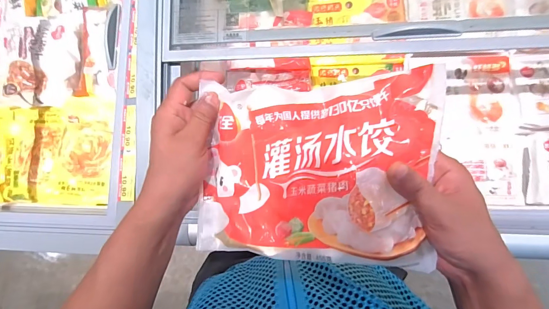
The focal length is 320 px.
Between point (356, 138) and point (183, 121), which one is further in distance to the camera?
point (183, 121)

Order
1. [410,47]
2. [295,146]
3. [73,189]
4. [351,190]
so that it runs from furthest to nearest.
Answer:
[73,189], [410,47], [295,146], [351,190]

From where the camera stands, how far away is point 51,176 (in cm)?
83.7

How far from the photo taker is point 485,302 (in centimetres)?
27.8

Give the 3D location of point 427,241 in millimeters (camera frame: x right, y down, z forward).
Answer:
(138, 78, 285)

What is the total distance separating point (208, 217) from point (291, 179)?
0.372 ft

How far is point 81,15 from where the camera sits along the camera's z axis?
3.066 feet

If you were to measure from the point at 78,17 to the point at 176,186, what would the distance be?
2.951ft

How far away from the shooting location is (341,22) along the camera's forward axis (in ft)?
3.02

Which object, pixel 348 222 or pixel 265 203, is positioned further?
pixel 265 203

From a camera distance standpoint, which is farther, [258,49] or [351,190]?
[258,49]

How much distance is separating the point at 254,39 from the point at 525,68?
2.412ft

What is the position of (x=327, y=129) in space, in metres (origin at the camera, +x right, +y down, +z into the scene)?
(0.049, -0.023, 0.291)

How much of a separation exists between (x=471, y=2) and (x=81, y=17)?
42.66 inches

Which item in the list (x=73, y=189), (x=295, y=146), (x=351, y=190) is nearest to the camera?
(x=351, y=190)

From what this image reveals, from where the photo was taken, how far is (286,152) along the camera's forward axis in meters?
0.31

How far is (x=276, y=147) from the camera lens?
12.35 inches

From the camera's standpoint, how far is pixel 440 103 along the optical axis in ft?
0.91

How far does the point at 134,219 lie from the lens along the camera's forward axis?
1.012ft

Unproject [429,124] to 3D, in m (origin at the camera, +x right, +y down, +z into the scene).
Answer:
(0.137, -0.026, 0.281)

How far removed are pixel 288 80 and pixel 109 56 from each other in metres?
0.45

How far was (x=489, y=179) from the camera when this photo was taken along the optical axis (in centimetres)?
78.7

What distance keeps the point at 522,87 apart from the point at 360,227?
829 millimetres
